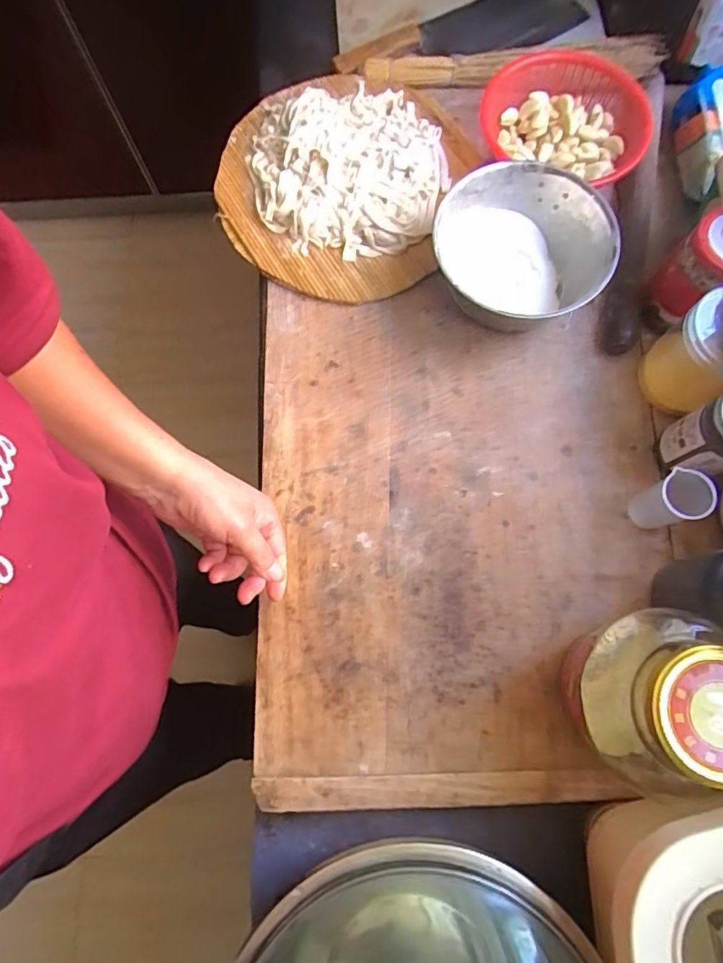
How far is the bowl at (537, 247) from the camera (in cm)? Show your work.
Opposite edges: (432, 245), (620, 245)
Actual size ≈ 19.0 cm
Apparent size = 620 − 432 = 188 px
Focal length ≈ 530 px
Depth = focal length × actual size ÷ apparent size = 530 × 19.0 ÷ 188 = 53.6 cm
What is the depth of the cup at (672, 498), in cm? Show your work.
Opposite edges: (627, 507), (717, 489)
Actual size ≈ 8.1 cm
Apparent size = √((717 − 627)² + (507 − 489)²) = 92 px
Depth = focal length × actual size ÷ apparent size = 530 × 8.1 ÷ 92 = 46.7 cm
